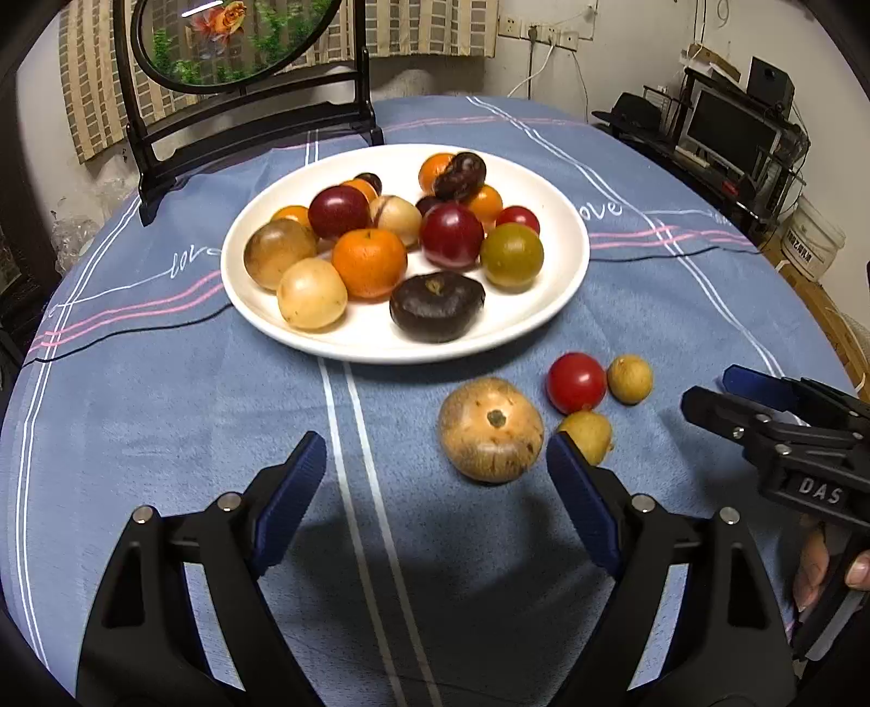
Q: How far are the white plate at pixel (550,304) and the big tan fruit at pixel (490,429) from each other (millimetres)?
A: ~72 millimeters
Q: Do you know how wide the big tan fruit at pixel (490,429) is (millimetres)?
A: ~41 millimeters
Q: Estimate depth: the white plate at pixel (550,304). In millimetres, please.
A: ~159 millimeters
